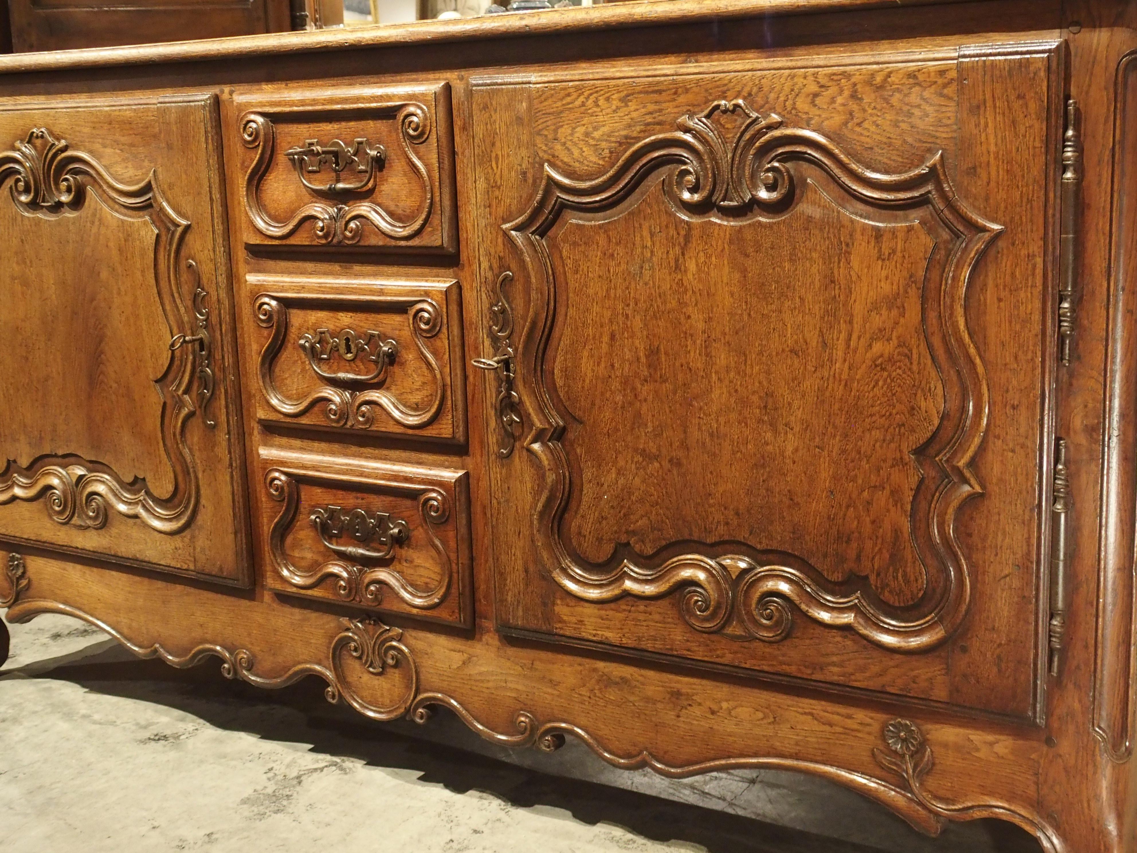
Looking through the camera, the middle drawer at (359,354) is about 6.8 feet away.
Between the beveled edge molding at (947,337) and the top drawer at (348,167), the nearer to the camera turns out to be the beveled edge molding.
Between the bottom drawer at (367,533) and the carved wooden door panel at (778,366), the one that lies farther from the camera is the bottom drawer.
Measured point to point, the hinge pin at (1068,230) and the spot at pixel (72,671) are 5.4 feet apart.
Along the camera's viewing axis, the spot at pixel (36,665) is 8.8 feet out.
